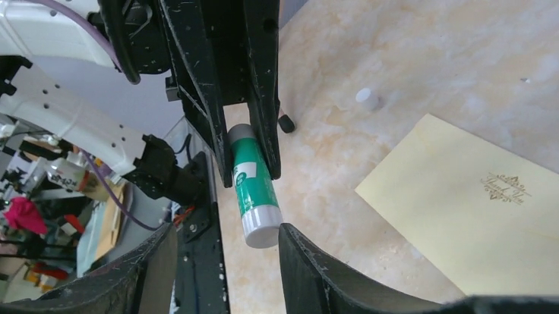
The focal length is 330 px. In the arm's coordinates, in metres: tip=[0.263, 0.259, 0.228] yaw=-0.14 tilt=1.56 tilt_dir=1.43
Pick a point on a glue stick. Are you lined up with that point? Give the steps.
Glue stick: pixel (260, 211)
Where the gripper would land if it went straight down: (240, 235)
Error right in the picture ≈ 0.014 m
Error up in the picture ≈ 0.006 m
Picture right, in the arm's axes = (cos(yaw), sin(yaw)) = (cos(-0.14), sin(-0.14)) = (0.990, -0.140)
Picture up, in the arm's axes = (-sin(yaw), cos(yaw)) = (0.140, 0.990)
Move = error right × picture right + error up × picture up = 0.014 × (0.990, -0.140) + 0.006 × (0.140, 0.990) = (0.015, 0.004) m
New position = tip + move = (0.263, 0.259) + (0.015, 0.004) = (0.278, 0.263) m
Distance to move = √(0.015² + 0.004²) = 0.016 m
Lined up (within 0.02 m)? 0.016 < 0.02, so yes
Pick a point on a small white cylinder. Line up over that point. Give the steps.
Small white cylinder: pixel (367, 98)
Where the gripper would land if it went straight down: (240, 235)
Error right in the picture ≈ 0.043 m
Error up in the picture ≈ 0.247 m
Picture right, in the arm's axes = (cos(yaw), sin(yaw)) = (cos(-0.14), sin(-0.14)) = (0.990, -0.140)
Picture up, in the arm's axes = (-sin(yaw), cos(yaw)) = (0.140, 0.990)
Move = error right × picture right + error up × picture up = 0.043 × (0.990, -0.140) + 0.247 × (0.140, 0.990) = (0.077, 0.239) m
New position = tip + move = (0.263, 0.259) + (0.077, 0.239) = (0.340, 0.498) m
Distance to move = √(0.077² + 0.239²) = 0.251 m
Lined up before moving (within 0.02 m)? 0.251 ≥ 0.02, so no
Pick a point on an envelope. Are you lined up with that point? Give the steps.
Envelope: pixel (465, 197)
Where the gripper would land if it went straight down: (240, 235)
Error right in the picture ≈ 0.080 m
Error up in the picture ≈ 0.089 m
Picture right, in the arm's axes = (cos(yaw), sin(yaw)) = (cos(-0.14), sin(-0.14)) = (0.990, -0.140)
Picture up, in the arm's axes = (-sin(yaw), cos(yaw)) = (0.140, 0.990)
Move = error right × picture right + error up × picture up = 0.080 × (0.990, -0.140) + 0.089 × (0.140, 0.990) = (0.092, 0.077) m
New position = tip + move = (0.263, 0.259) + (0.092, 0.077) = (0.355, 0.336) m
Distance to move = √(0.092² + 0.077²) = 0.120 m
Lined up (within 0.02 m)? 0.120 ≥ 0.02, so no
